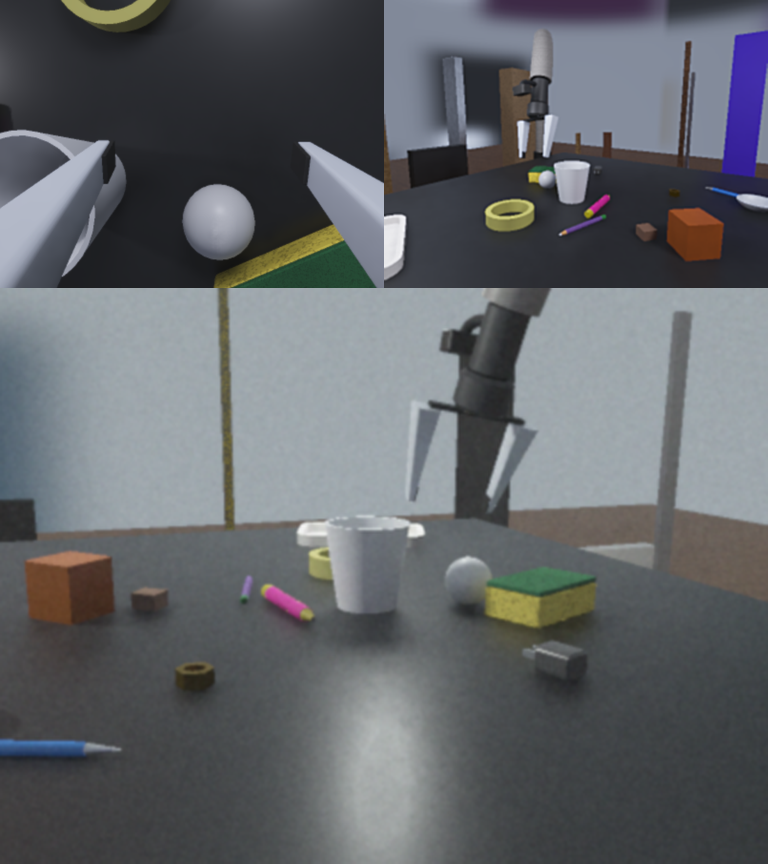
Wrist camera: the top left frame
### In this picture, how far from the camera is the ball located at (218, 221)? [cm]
21.6

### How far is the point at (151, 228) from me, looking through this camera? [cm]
27.4

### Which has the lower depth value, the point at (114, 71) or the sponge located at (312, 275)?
sponge located at (312, 275)

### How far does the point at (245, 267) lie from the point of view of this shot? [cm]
25.5

